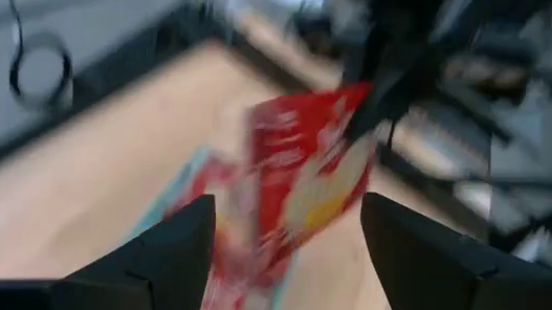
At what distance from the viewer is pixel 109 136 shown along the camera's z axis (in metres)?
0.473

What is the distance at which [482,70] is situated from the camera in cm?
23.6

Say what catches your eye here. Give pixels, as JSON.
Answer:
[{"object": "bag", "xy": [305, 171]}]

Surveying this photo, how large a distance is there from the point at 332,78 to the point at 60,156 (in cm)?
55.3

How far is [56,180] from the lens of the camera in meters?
0.410

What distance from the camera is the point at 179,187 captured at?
0.404m

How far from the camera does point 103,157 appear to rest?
45.3 centimetres

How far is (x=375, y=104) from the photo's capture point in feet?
0.748

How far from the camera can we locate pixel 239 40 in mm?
701

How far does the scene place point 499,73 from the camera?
9.28 inches

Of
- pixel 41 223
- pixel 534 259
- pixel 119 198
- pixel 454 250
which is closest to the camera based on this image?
pixel 454 250

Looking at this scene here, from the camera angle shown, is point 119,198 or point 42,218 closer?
point 42,218

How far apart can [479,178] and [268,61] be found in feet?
1.514

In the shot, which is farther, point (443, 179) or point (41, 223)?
point (443, 179)

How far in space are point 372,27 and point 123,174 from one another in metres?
0.364

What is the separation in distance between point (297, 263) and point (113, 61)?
17.29 inches

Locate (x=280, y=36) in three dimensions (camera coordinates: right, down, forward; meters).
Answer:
(0.008, -0.269, 0.767)

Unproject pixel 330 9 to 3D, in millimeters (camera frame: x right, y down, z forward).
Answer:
(44, -119, 278)
